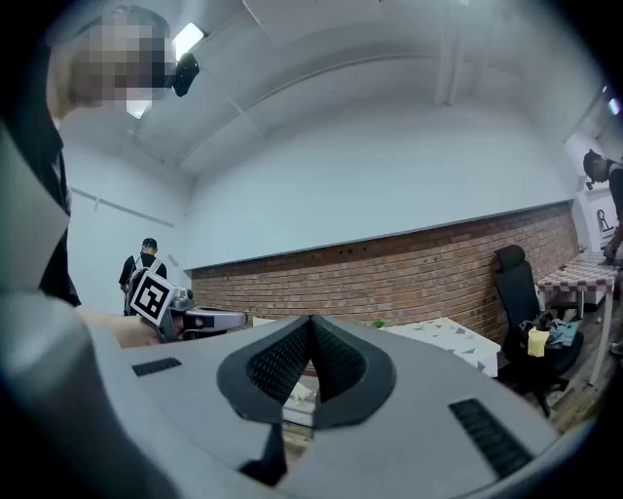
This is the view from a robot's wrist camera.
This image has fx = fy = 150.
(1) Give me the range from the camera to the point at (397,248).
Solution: The depth is 1.045 m.
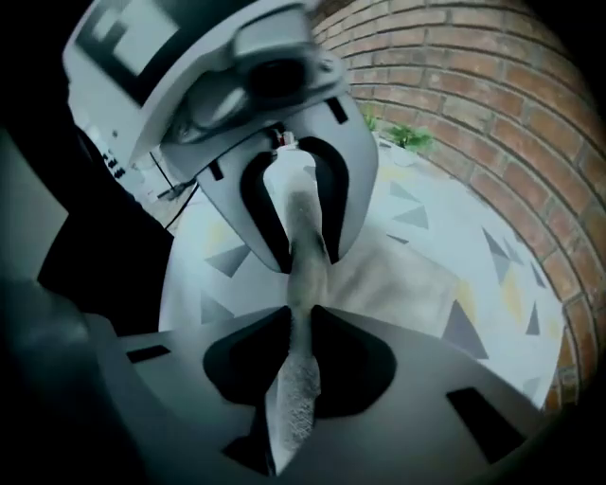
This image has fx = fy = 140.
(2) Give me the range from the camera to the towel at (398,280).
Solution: The depth is 0.126 m.
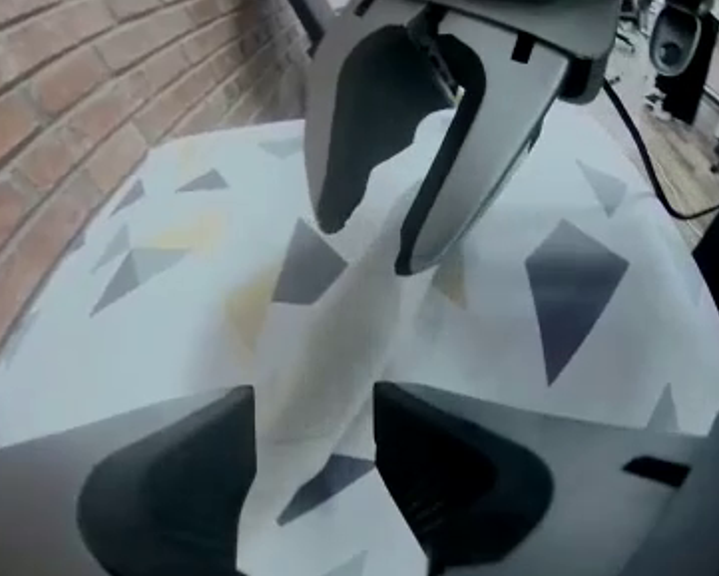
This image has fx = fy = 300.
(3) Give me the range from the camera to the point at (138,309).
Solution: The depth is 0.204 m.
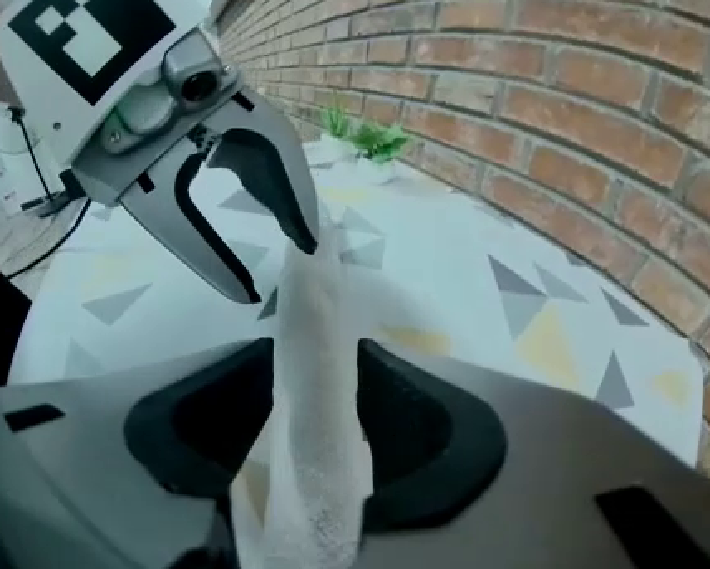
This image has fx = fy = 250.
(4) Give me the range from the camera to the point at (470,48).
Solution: The depth is 0.245 m.
